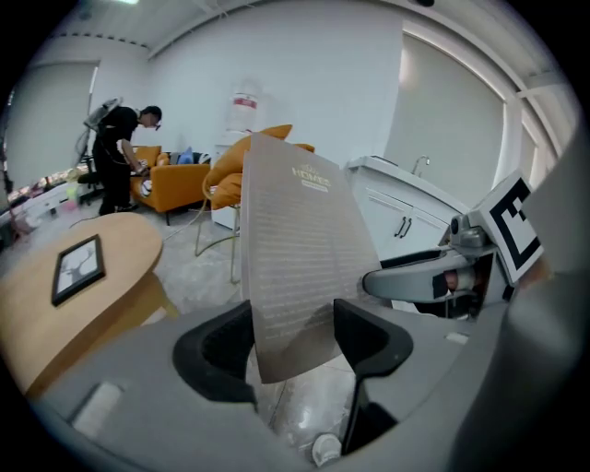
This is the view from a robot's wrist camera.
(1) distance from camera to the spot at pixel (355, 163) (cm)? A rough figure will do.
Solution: Roughly 75 cm from the viewpoint.
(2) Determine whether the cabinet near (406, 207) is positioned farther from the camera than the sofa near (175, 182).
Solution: no
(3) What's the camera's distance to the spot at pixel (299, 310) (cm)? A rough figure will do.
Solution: Close to 9 cm.
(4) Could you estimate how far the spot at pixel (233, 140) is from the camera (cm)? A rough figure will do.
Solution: I'd say 95 cm.
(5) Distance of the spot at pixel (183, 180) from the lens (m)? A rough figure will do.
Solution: Close to 1.13 m.
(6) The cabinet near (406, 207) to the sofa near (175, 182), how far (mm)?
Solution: Estimated: 1798 mm.
